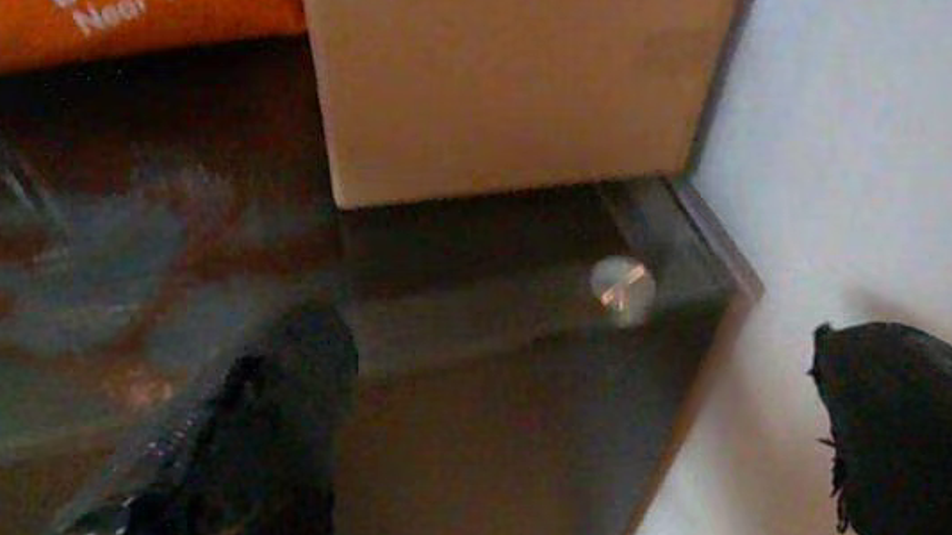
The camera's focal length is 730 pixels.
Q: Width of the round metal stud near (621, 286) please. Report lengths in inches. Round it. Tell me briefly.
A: I'd estimate 1 inch.
